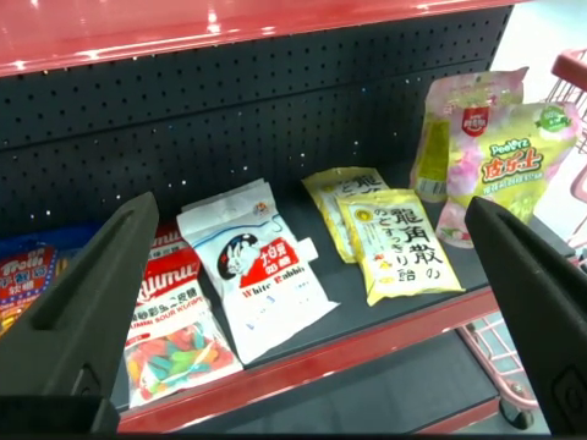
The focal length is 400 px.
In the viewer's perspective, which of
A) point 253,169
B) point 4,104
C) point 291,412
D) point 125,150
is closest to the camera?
point 4,104

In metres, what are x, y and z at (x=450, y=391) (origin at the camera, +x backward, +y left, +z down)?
(-0.837, -0.327, 0.359)

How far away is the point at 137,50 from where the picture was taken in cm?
17.4

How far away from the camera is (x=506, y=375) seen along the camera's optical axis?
87.3 centimetres

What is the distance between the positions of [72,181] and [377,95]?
457 mm

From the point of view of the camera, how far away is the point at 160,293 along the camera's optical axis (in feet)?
1.568

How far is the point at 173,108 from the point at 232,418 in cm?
60.1

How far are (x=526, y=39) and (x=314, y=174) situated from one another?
8.337 feet

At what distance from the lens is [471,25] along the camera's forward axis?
1.983 feet

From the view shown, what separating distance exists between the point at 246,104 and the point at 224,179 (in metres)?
0.123

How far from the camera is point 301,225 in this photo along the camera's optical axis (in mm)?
615

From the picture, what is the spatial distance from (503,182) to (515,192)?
0.028 meters

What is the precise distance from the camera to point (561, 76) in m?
0.579

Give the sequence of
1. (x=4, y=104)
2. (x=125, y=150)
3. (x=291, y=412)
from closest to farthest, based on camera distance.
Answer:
(x=4, y=104)
(x=125, y=150)
(x=291, y=412)

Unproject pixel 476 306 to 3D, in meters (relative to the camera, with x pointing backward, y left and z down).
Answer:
(-0.550, -0.249, 0.118)

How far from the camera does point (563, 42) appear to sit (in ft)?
8.304

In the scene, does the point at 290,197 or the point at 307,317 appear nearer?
the point at 307,317

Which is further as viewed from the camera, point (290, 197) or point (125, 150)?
point (290, 197)

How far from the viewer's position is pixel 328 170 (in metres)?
0.686

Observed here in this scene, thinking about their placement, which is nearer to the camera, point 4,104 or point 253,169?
point 4,104

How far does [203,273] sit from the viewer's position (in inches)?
21.00

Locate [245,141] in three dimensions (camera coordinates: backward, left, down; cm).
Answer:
(-59.0, 7.1, -11.6)

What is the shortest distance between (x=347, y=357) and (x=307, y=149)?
32.1cm
